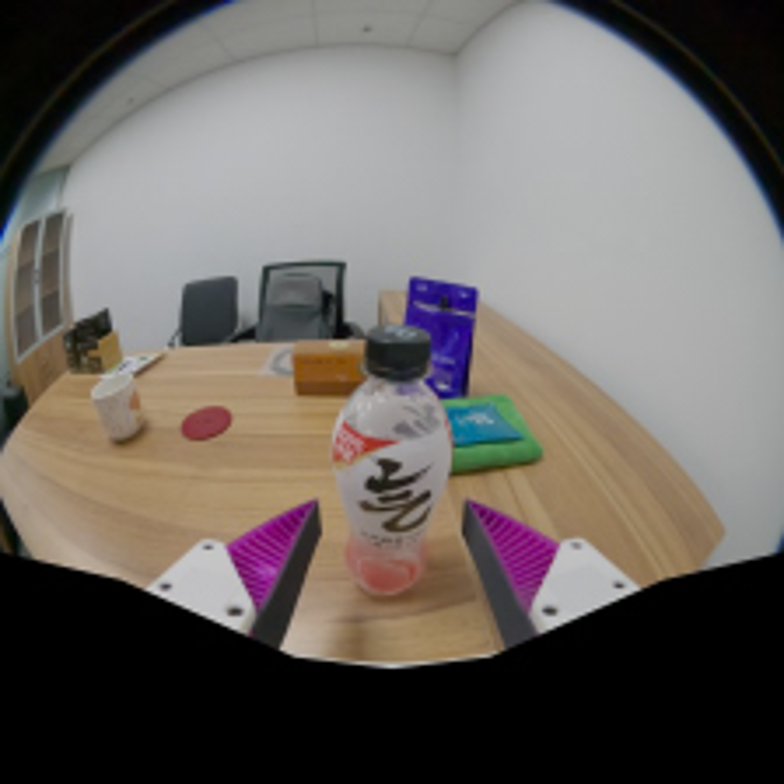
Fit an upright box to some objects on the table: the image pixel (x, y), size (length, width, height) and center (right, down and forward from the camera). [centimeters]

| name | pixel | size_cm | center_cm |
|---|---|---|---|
| plastic drink bottle | [393, 435] | [5.1, 4.0, 20.9] | [-0.3, 7.4, 17.2] |

